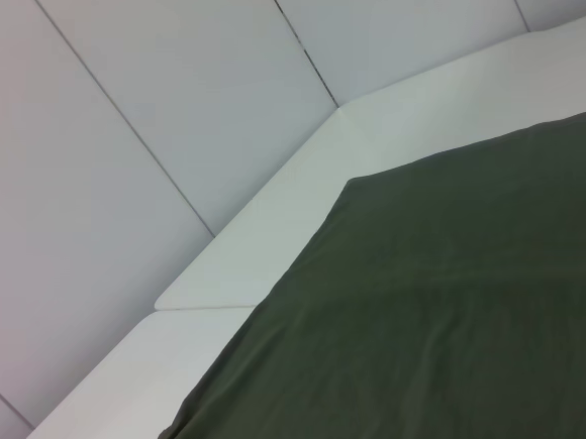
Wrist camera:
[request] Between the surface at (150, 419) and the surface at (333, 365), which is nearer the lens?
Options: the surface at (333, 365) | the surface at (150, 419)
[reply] the surface at (333, 365)
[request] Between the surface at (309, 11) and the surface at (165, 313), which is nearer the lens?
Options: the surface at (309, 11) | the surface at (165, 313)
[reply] the surface at (165, 313)
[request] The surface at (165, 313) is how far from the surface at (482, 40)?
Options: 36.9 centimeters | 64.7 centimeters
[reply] 64.7 centimeters
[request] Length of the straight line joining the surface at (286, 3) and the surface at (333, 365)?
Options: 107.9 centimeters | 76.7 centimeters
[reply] 76.7 centimeters
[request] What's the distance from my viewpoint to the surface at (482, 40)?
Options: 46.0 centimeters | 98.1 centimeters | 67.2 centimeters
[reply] 98.1 centimeters
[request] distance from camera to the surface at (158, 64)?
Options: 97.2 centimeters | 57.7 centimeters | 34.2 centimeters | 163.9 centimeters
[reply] 97.2 centimeters
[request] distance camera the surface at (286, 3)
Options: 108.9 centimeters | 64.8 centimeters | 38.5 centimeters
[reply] 108.9 centimeters
